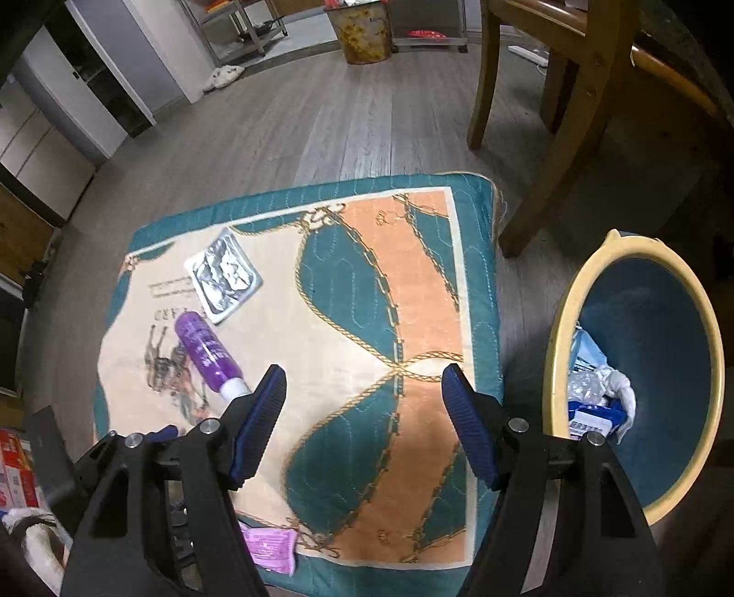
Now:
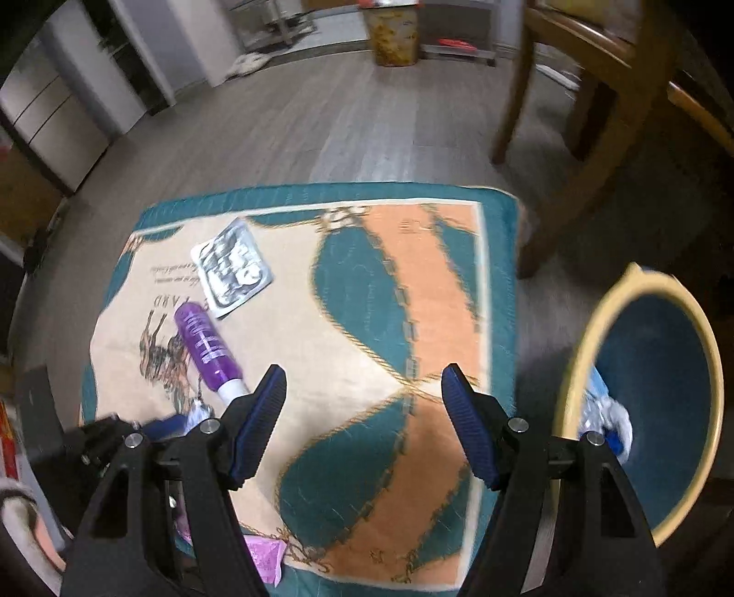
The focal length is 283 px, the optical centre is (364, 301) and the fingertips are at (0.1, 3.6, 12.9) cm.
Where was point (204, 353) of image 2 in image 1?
[204, 357]
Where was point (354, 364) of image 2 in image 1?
[344, 352]
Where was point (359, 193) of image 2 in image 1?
[337, 191]
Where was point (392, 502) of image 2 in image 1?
[392, 483]
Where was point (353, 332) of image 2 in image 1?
[341, 322]
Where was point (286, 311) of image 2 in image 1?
[277, 310]
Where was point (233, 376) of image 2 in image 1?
[232, 375]
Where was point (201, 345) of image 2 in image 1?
[201, 350]
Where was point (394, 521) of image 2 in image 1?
[396, 502]
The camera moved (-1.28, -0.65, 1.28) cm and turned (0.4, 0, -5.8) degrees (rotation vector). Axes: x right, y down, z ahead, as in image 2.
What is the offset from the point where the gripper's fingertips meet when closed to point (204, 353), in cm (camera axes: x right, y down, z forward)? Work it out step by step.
In image 1: (204, 357)
Lens distortion: too large to triangulate
Estimated depth ≈ 19.8 cm
Right of the camera ≈ -12.9 cm
Down from the camera ≈ 4.2 cm
Offset = (right, down, depth) - fingertips = (-12.9, 4.2, 19.8) - (0.1, 3.6, 12.9) = (-13.0, 0.6, 6.9) cm
Between the fingers? no
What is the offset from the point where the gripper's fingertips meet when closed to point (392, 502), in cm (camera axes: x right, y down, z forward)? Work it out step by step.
In image 1: (392, 483)
Lens distortion: too large to triangulate
Estimated depth ≈ 16.0 cm
Right of the camera ≈ 1.9 cm
Down from the camera ≈ 14.1 cm
Offset = (right, down, depth) - fingertips = (1.9, 14.1, 16.0) - (0.1, 3.6, 12.9) = (1.8, 10.5, 3.1) cm
Between the fingers? no
